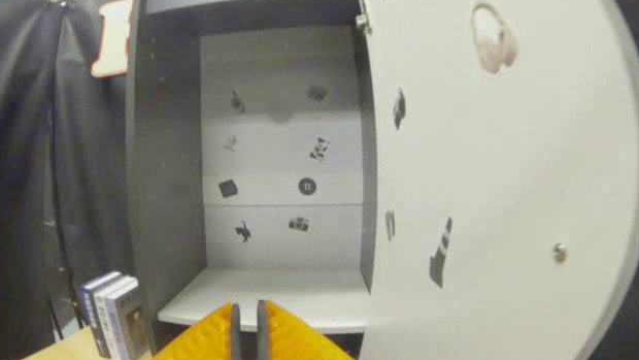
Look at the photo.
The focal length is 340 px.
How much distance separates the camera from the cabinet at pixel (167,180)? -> 524 mm.
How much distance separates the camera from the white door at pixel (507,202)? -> 160 mm.
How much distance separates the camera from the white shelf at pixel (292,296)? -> 562 mm.
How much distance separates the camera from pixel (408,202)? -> 319 mm.
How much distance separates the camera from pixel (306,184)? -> 717 mm.
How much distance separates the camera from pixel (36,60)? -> 672 mm.
